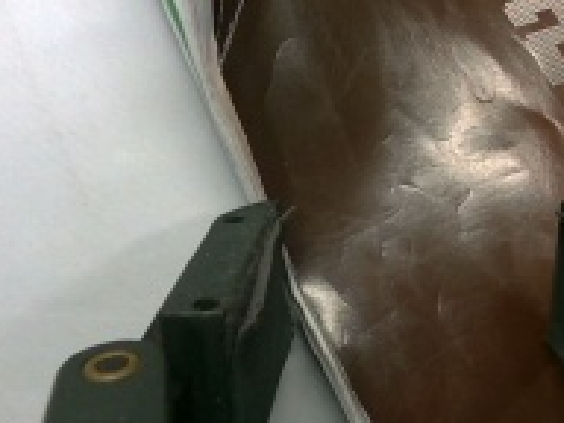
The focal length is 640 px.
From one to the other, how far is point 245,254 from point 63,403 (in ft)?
0.089

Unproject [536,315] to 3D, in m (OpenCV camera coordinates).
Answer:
(0.040, 0.016, 0.095)

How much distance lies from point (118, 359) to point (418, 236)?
0.163ft

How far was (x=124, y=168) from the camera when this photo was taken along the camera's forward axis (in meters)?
0.124

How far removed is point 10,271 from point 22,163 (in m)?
0.021

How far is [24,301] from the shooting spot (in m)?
0.112

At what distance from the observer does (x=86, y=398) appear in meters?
0.066

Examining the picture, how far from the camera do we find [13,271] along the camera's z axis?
0.376 ft

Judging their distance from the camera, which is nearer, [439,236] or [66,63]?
[439,236]

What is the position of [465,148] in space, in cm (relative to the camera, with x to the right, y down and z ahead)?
(3.3, -1.1, 11.1)

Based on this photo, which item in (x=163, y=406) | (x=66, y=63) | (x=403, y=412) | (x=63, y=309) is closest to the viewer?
(x=163, y=406)

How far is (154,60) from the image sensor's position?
0.135 meters

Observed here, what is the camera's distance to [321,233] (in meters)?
0.098

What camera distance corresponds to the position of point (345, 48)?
11.6 cm

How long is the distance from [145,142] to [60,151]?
0.015 meters

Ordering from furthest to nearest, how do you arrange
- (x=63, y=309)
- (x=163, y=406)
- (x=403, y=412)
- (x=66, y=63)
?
(x=66, y=63) → (x=63, y=309) → (x=403, y=412) → (x=163, y=406)

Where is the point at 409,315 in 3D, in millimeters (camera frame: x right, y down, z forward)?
(20, 16, 95)

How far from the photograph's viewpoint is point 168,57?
13.3 cm

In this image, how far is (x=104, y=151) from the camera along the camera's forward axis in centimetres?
12.6

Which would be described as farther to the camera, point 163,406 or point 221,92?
point 221,92

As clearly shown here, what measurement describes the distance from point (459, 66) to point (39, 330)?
0.288 ft

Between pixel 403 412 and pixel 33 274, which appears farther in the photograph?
pixel 33 274

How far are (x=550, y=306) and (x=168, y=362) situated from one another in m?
0.058
